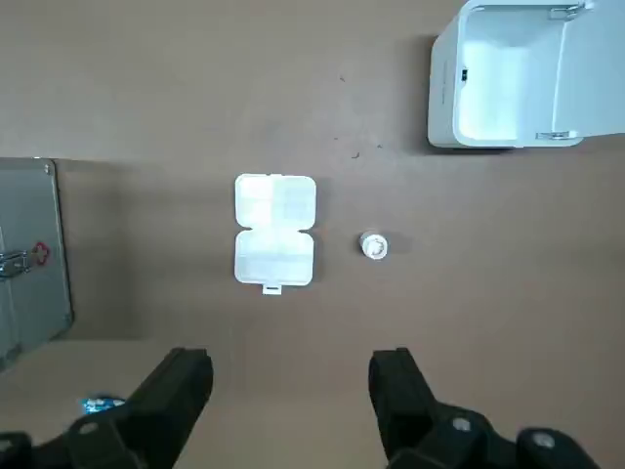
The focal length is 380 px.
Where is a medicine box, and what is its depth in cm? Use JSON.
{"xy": [275, 230], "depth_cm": 53.2}
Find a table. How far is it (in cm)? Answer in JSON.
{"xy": [146, 97], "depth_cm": 50.9}
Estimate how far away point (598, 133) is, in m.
0.372
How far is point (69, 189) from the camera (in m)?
0.533
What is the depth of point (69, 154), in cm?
52.3
